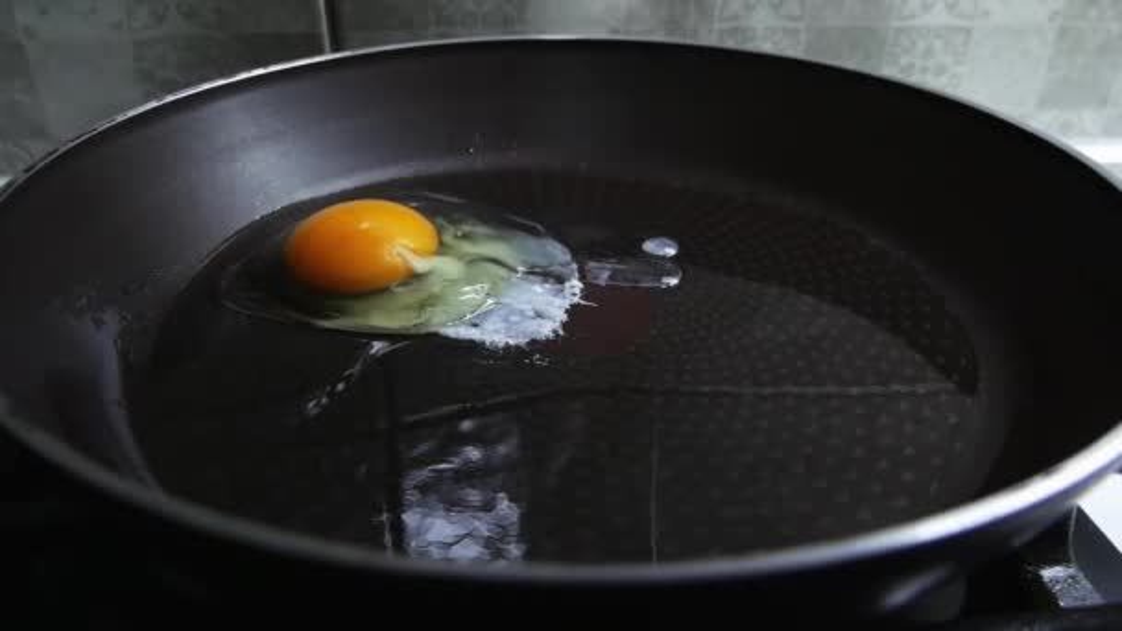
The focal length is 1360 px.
Question: Could you estimate how far the pan interior is from the camera? Use a full sentence.
Answer: The pan interior lies at roughly 32.4 centimetres from the camera.

Question: Is the raw egg at (414,272) at less than 20 centimetres from the camera? True or false?
Answer: false

Question: nearer the camera? the egg yolk at (358,246) or the spot at (750,499)
Use a full sentence.
Answer: Depth-wise, of the egg yolk at (358,246) and the spot at (750,499), the nearer is the spot at (750,499).

